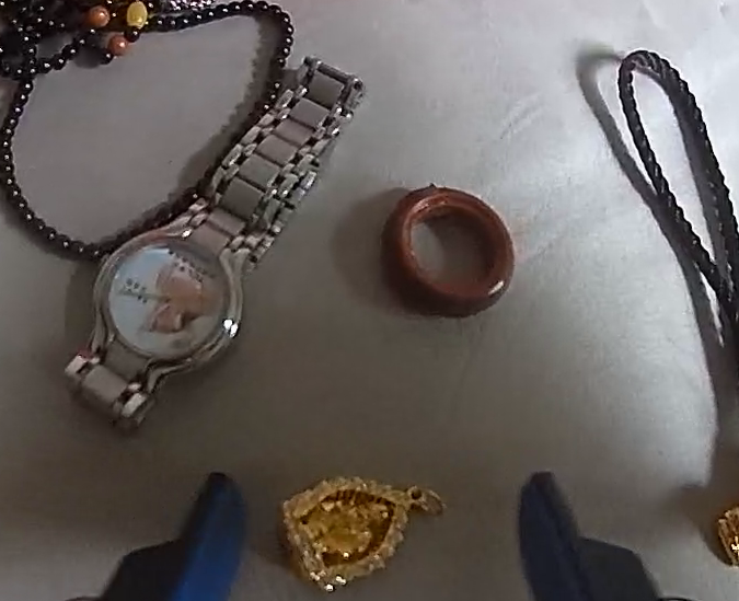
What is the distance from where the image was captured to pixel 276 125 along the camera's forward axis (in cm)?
15.0

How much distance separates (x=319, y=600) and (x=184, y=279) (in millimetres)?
68

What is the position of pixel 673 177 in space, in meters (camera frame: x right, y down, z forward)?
(0.087, -0.036, 0.176)

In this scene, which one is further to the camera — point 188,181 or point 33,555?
point 188,181

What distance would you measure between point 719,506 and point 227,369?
120 mm

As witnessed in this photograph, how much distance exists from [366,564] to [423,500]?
0.69 inches

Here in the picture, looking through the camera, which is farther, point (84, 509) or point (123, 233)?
point (123, 233)

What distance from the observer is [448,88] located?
0.556ft

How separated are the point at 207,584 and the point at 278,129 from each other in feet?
0.324

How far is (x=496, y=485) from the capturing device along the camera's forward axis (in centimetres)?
13.4

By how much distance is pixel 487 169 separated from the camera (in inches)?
6.38

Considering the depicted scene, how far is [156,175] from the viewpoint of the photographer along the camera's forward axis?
0.472ft

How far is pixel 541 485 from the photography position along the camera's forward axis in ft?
0.359

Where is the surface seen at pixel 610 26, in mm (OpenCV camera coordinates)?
(77, -89, 195)

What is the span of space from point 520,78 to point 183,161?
94 mm

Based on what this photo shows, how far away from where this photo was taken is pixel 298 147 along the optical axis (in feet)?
0.485

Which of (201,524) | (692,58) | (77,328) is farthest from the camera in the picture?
(692,58)

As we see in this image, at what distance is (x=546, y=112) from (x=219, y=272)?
9.9cm

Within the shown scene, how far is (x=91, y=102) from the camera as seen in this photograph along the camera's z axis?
0.147 metres

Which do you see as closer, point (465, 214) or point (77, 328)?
point (77, 328)

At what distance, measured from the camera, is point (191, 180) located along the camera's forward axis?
0.145 m

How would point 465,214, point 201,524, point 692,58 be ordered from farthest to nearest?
point 692,58 → point 465,214 → point 201,524

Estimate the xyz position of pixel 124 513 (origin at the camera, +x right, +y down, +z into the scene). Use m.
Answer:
(-0.047, 0.040, 0.117)
